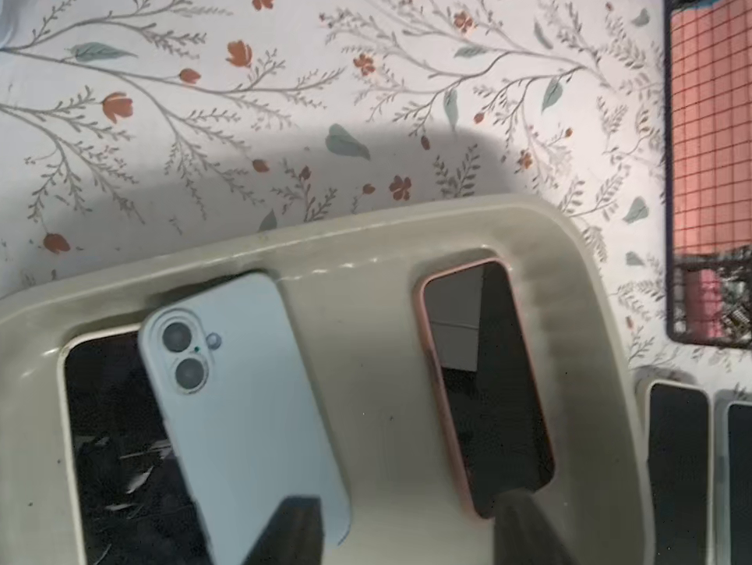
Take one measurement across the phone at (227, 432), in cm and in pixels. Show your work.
Physical span: about 7.4 cm
Endpoints: (176, 451), (317, 401)
Span in pixels = sqrt((317 - 176)^2 + (451 - 401)^2) = 150 px
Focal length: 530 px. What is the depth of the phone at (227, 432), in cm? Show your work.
Distance from the camera = focal length * physical span / span in pixels = 530 * 7.4 / 150 = 26.1 cm
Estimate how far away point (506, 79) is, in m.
0.40
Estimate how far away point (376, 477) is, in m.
0.31
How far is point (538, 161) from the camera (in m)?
0.40
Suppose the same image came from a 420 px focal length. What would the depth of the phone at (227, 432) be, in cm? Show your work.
Distance from the camera = focal length * physical span / span in pixels = 420 * 7.4 / 150 = 20.7 cm
